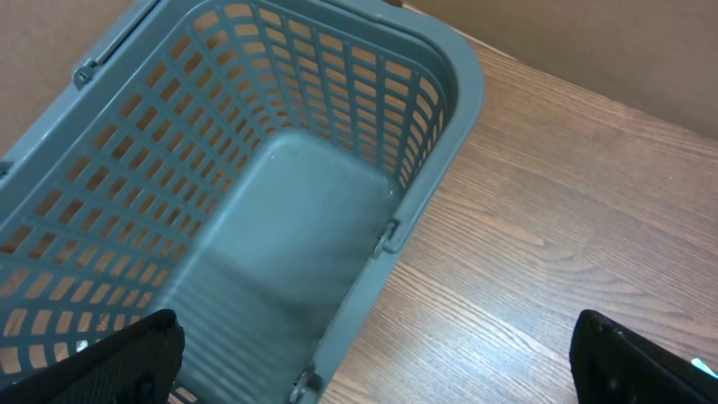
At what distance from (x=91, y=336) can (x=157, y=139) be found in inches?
9.43

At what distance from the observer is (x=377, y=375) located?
0.46 meters

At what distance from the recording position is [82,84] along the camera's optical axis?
0.740ft

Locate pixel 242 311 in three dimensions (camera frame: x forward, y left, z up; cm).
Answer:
(44.1, 14.3, -13.1)

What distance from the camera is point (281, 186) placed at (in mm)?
486

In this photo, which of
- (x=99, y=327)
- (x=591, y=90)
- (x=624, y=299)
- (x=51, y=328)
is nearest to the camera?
(x=51, y=328)

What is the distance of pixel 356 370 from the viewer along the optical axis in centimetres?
45.9

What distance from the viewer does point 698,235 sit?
0.47m

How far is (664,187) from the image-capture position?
49.7 centimetres

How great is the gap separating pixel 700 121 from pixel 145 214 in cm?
71.6

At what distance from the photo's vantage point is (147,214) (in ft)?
1.17

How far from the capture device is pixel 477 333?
46.0 cm

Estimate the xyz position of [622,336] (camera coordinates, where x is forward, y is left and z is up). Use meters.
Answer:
(0.074, -0.054, -0.027)

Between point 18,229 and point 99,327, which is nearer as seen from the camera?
point 18,229

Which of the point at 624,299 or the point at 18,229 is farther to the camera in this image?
the point at 624,299

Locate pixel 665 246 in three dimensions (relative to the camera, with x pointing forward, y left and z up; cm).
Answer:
(47.1, -39.9, -5.6)

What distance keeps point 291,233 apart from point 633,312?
44.0 cm

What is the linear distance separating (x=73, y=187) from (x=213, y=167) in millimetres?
152

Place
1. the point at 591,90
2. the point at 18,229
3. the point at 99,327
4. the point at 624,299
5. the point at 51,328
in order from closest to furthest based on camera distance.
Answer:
the point at 18,229, the point at 51,328, the point at 99,327, the point at 624,299, the point at 591,90

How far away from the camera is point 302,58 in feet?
1.10

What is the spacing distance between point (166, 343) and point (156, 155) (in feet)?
0.92

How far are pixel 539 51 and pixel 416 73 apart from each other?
1.347 feet

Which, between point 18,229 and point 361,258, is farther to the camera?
point 361,258
